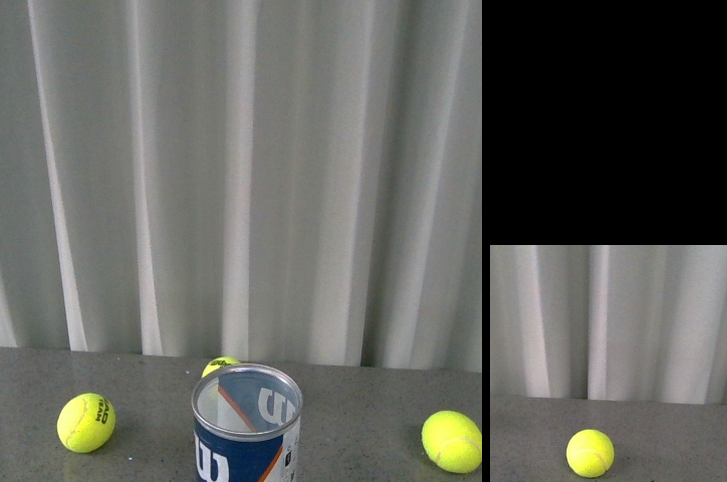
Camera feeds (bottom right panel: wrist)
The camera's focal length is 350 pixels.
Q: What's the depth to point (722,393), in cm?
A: approx. 74.7 centimetres
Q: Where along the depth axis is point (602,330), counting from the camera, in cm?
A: approx. 63.6 centimetres
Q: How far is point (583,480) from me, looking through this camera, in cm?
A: approx. 48.3 centimetres
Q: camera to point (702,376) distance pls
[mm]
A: approx. 685 millimetres
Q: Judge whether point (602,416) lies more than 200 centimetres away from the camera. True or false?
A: false
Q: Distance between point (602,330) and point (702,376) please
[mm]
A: approx. 215 millimetres
